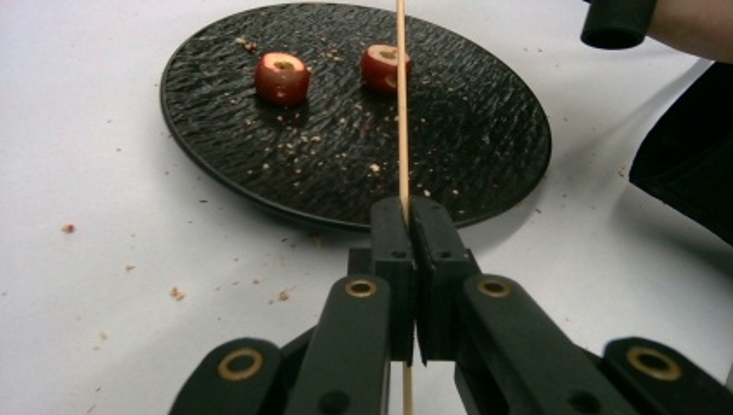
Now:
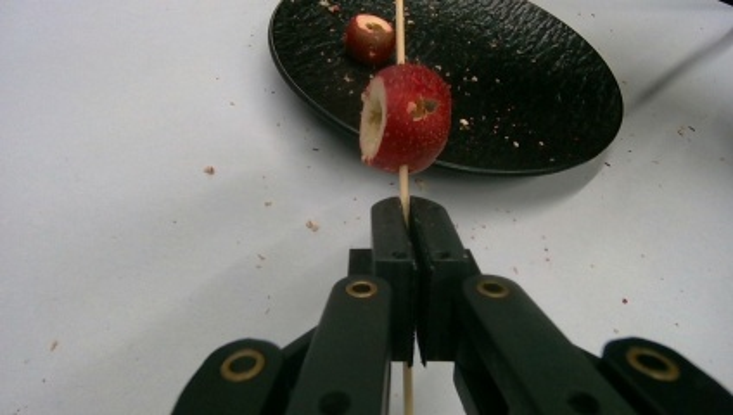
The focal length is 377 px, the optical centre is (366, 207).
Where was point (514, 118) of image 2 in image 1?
[433, 162]
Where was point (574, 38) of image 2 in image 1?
[509, 75]
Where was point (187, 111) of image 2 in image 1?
[63, 158]
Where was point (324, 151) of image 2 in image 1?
[213, 202]
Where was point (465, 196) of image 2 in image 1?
hidden
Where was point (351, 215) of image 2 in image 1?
[228, 279]
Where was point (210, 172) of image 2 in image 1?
[70, 230]
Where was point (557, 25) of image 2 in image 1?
[492, 61]
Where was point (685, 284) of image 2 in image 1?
hidden
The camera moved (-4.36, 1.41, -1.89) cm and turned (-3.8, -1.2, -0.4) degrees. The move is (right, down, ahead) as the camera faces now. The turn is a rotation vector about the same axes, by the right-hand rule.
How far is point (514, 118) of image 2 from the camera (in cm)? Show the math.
Match in image 1: (433, 162)
Lens distortion: small
Corrected for the turn = (433, 162) rotated by (3.8, 1.2, 0.4) degrees = (442, 137)
Disparity in x = 442 − 514 = -72 px
Pixels from centre = 442 − 366 = 76 px
Depth = (focal length × move right − pixels from centre × move ahead) ÷ disparity = (377 × (-4.36) − 76 × (-1.89)) ÷ (-72) = (-1643.72 − (-143.64)) ÷ (-72) = -1500.08 ÷ (-72) = 20.8 cm
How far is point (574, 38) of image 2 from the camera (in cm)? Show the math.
Match in image 1: (509, 75)
Lens distortion: small
Corrected for the turn = (509, 75) rotated by (3.8, 1.2, 0.4) degrees = (523, 46)
Disparity in x = 523 − 574 = -51 px
Pixels from centre = 523 − 366 = 157 px
Depth = (focal length × move right − pixels from centre × move ahead) ÷ disparity = (377 × (-4.36) − 157 × (-1.89)) ÷ (-51) = (-1643.72 − (-296.73)) ÷ (-51) = -1346.99 ÷ (-51) = 26.4 cm
